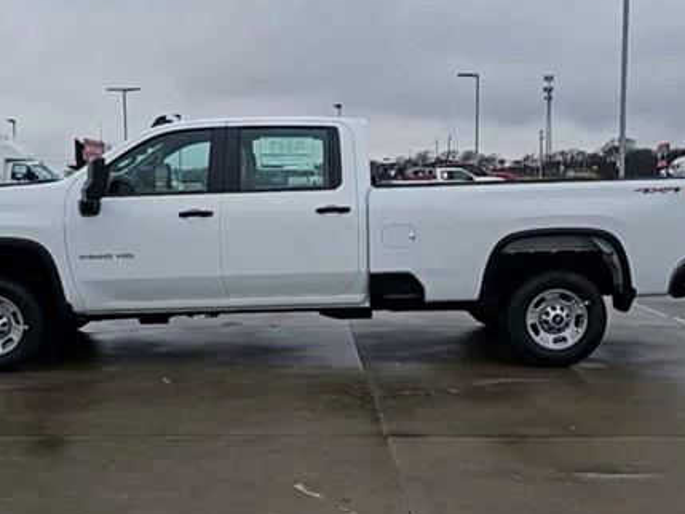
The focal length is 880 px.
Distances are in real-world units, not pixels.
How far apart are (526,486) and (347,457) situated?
103 centimetres

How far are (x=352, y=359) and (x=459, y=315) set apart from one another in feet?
8.86

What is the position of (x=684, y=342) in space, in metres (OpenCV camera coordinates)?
(3.28, 0.82, 8.67)

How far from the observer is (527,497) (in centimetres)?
456

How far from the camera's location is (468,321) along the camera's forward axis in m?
9.71

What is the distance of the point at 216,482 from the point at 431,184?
11.4 ft

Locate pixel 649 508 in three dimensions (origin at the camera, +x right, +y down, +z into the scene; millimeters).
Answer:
(1511, 1242, 4457)

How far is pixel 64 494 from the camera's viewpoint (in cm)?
452

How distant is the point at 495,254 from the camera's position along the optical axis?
7272 mm

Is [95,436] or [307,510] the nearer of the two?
[307,510]

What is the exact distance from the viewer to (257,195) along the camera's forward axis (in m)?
7.11

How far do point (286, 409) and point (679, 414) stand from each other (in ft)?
8.76

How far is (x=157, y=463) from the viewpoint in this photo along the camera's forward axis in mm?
5011

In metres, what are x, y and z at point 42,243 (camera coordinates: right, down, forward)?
(-2.41, -0.11, 6.97)

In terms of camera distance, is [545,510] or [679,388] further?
[679,388]

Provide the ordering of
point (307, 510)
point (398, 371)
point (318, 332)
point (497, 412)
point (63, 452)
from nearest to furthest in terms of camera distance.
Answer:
point (307, 510) < point (63, 452) < point (497, 412) < point (398, 371) < point (318, 332)

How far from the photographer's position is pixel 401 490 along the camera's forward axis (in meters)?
4.63

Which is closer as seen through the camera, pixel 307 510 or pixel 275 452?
pixel 307 510

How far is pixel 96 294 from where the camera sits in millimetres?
7087

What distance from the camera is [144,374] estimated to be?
7.21 meters

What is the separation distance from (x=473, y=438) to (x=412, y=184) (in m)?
2.49

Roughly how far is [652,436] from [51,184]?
4863 millimetres

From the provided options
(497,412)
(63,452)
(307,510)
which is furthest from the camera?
(497,412)
